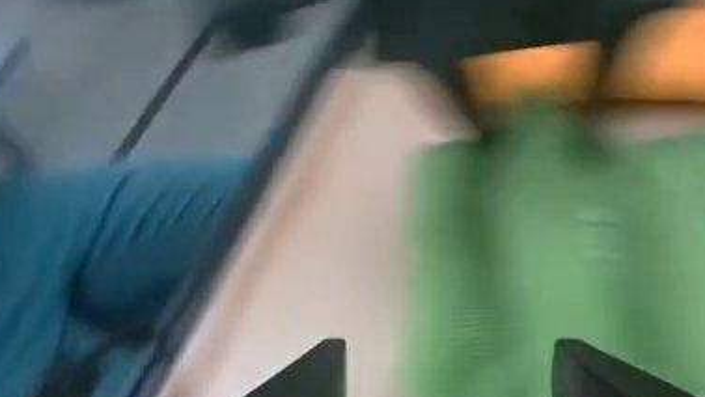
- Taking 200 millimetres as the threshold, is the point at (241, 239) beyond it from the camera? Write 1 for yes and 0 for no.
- 1
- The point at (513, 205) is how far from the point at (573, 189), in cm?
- 2.3 centimetres
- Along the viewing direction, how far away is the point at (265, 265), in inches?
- 10.7 inches
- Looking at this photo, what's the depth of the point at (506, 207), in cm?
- 23.4 centimetres
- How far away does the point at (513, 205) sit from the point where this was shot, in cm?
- 23.2 centimetres
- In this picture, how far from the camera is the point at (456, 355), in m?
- 0.205 metres
